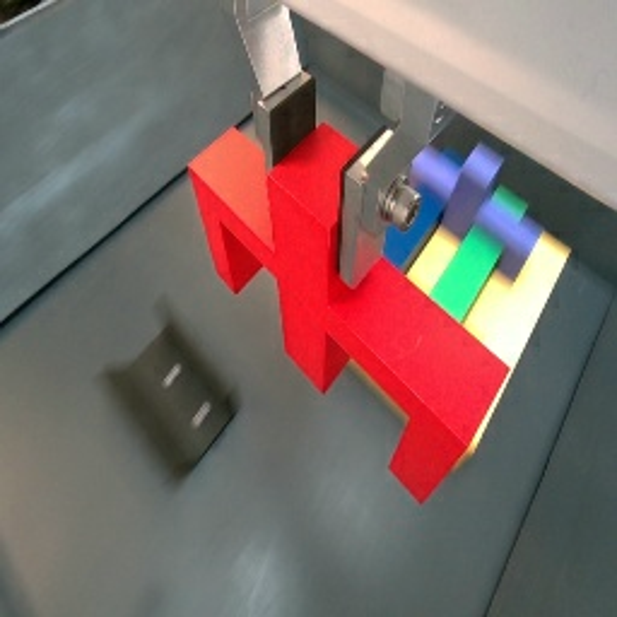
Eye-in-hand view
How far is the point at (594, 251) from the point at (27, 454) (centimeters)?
69.2 cm

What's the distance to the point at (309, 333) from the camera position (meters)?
0.186 m

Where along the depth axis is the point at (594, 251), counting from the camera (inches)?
18.9 in

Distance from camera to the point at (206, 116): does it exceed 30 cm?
Yes

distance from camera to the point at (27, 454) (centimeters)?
39.3 cm

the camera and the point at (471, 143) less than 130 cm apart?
Yes

